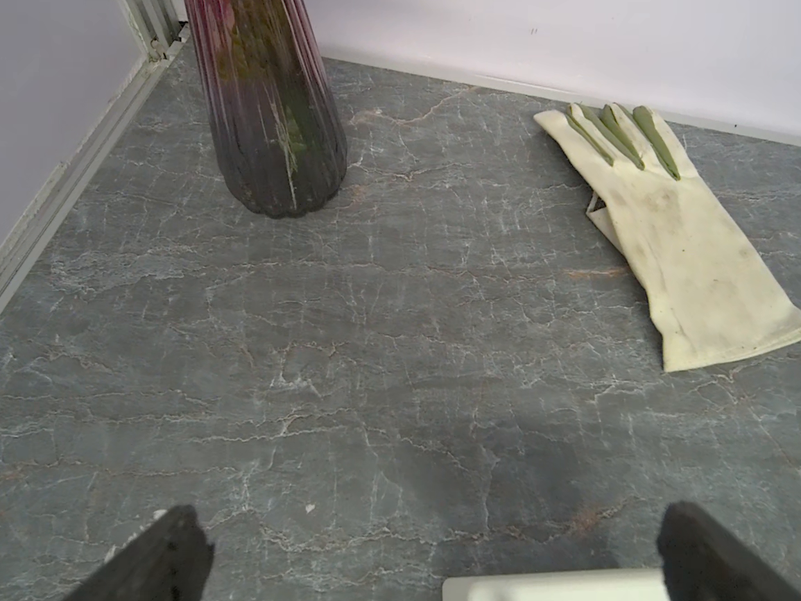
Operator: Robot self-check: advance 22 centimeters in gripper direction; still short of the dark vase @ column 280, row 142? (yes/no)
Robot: yes
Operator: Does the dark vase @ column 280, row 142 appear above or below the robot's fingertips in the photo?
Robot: above
